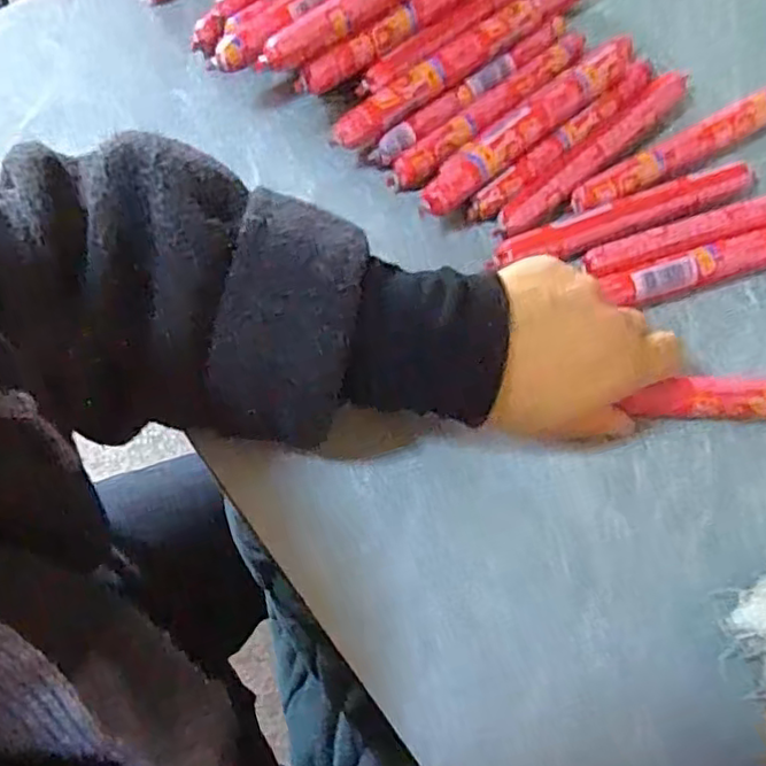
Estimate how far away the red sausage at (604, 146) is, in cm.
41.5
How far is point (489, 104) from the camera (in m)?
0.42
